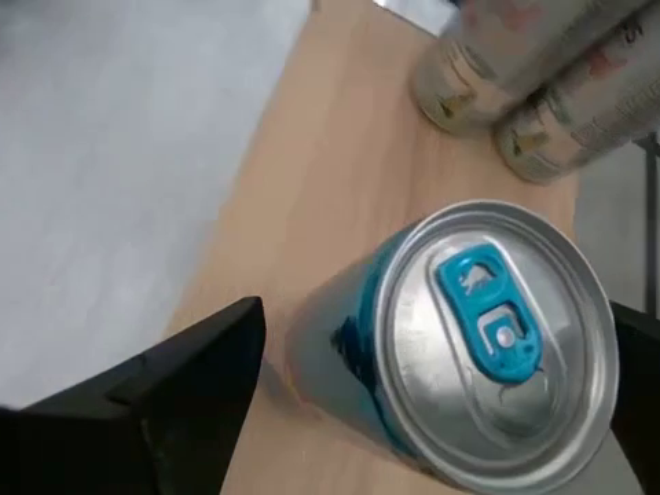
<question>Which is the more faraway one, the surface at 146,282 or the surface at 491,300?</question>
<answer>The surface at 146,282.</answer>
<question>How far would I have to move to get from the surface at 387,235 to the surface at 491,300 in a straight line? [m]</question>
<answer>0.149 m.</answer>
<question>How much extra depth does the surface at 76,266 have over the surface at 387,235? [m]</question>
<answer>0.093 m.</answer>
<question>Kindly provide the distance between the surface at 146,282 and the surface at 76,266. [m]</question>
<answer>0.045 m.</answer>
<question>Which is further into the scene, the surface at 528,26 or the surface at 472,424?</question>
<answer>The surface at 528,26.</answer>
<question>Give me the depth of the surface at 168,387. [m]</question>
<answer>0.067 m.</answer>
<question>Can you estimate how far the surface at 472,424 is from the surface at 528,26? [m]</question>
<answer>0.168 m.</answer>
